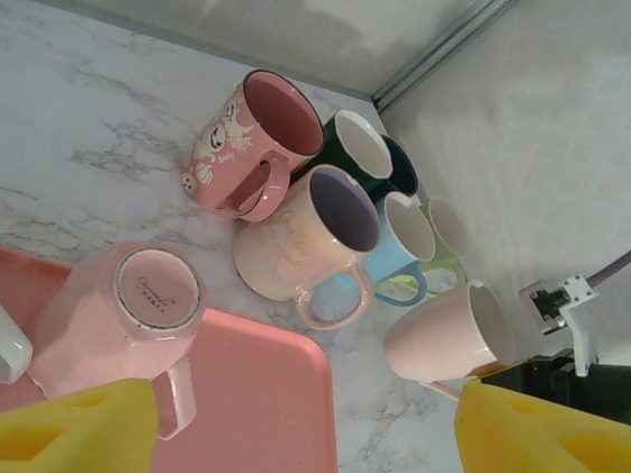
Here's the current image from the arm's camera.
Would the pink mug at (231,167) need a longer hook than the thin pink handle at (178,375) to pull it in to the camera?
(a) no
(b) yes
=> b
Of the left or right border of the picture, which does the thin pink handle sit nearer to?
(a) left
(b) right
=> a
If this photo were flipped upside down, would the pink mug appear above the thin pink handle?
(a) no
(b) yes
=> a
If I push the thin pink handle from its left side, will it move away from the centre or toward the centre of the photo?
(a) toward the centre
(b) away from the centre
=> a
